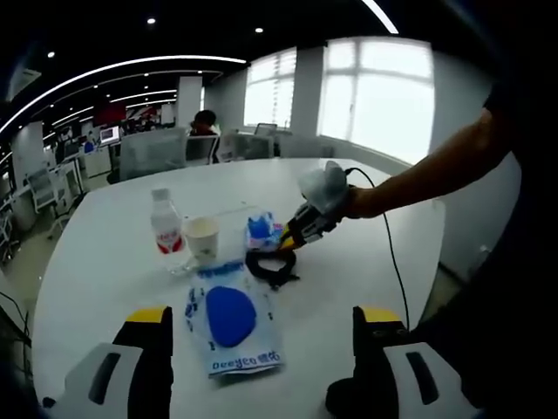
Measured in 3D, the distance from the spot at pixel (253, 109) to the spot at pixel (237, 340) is 481.2 cm.
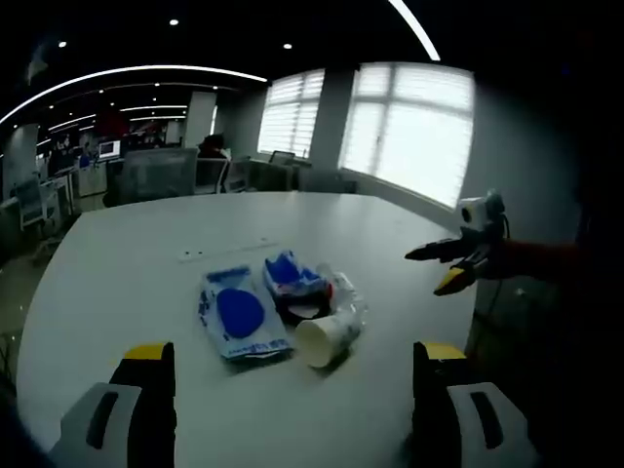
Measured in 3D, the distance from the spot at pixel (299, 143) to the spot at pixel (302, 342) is 383.5 cm.
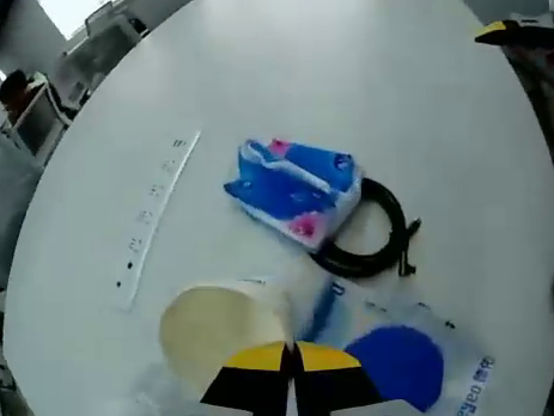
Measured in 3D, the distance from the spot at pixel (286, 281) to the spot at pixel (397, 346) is 13.2 cm.
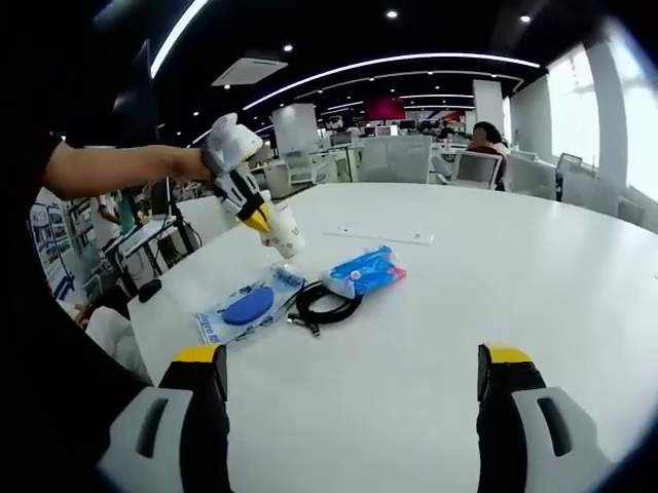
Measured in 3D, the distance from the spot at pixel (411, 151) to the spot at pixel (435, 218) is 66.7 cm.
